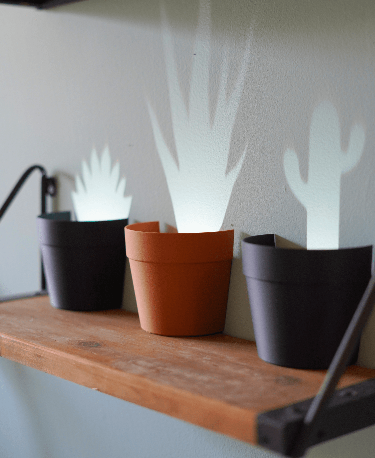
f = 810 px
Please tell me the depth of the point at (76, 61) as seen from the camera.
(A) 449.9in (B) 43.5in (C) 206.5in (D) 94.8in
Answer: B
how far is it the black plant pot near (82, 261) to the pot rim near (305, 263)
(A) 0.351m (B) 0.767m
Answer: A
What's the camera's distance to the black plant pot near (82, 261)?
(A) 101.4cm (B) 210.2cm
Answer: A
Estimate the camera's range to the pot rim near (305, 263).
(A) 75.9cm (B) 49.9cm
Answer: A
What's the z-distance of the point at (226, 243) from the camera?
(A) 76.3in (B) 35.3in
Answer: B
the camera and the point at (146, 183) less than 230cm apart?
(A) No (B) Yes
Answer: B
